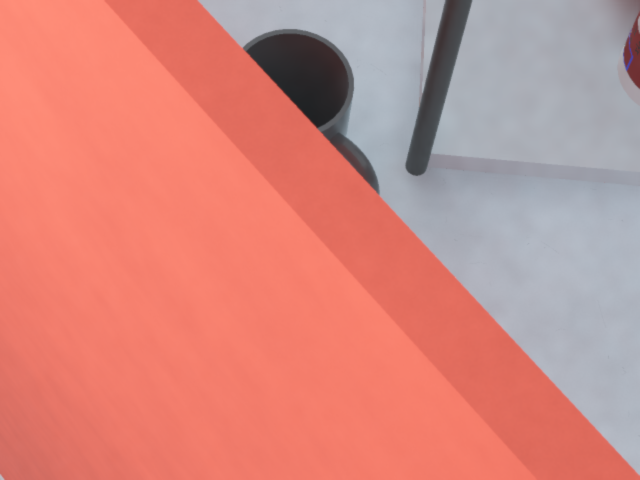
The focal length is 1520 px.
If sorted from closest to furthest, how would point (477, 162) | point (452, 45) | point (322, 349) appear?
point (322, 349) → point (452, 45) → point (477, 162)

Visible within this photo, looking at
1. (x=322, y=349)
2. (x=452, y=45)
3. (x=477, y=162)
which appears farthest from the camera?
(x=477, y=162)

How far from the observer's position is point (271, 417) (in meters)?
0.54

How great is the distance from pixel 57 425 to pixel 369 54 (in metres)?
0.34

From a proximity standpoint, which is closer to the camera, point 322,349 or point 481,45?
point 322,349

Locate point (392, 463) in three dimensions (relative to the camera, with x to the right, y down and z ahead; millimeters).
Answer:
(22, 66, 451)

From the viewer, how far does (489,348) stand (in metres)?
0.38

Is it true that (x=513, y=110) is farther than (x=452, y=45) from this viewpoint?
Yes

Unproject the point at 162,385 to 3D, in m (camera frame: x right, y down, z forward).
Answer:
(-0.069, 0.064, 0.666)

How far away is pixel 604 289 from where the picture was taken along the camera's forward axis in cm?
91.9

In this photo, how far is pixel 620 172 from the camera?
0.94m

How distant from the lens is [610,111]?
37.42 inches

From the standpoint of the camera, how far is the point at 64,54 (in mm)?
475

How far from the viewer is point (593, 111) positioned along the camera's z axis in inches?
37.39

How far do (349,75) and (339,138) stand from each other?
0.04 metres

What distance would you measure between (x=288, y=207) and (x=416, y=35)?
61.4 cm

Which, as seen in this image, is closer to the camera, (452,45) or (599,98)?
(452,45)

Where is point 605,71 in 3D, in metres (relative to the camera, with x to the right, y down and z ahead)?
(0.181, -0.107, 0.963)

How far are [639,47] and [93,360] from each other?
38.4cm

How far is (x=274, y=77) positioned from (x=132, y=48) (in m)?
0.49

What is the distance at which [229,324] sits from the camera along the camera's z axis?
1.670 feet

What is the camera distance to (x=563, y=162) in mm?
933

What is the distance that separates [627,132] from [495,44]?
0.10 m
